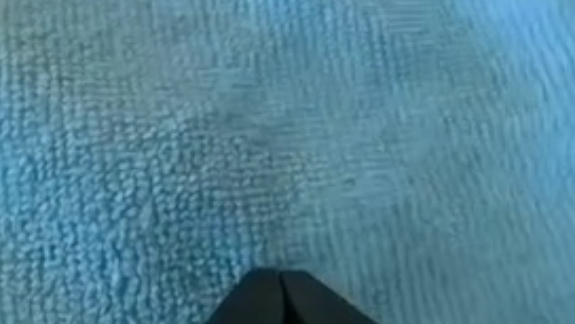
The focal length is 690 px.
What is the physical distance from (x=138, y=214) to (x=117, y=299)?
0.046ft

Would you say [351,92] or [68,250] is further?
[351,92]

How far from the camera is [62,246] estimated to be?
0.347 feet

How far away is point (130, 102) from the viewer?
0.12m

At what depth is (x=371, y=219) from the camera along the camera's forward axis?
0.12m

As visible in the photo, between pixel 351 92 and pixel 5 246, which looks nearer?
pixel 5 246

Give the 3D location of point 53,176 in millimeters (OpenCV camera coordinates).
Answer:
(-39, 2, 110)

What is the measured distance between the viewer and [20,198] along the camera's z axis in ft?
0.35

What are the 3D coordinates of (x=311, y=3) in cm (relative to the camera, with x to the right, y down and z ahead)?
(0.4, -3.0, 13.2)

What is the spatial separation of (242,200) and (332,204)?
15 mm

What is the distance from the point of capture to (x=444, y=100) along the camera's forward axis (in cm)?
12.9

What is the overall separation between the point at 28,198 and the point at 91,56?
0.03 meters

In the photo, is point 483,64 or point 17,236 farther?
point 483,64

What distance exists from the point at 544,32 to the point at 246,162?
0.07m

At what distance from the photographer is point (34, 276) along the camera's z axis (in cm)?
10.3

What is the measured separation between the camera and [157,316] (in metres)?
0.10

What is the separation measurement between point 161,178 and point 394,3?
0.189ft

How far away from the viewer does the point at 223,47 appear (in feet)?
0.41

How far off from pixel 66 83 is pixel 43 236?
0.03 m

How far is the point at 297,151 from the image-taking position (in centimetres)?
12.0

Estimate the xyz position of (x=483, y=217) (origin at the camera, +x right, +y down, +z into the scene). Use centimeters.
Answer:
(3.3, 1.0, 12.1)
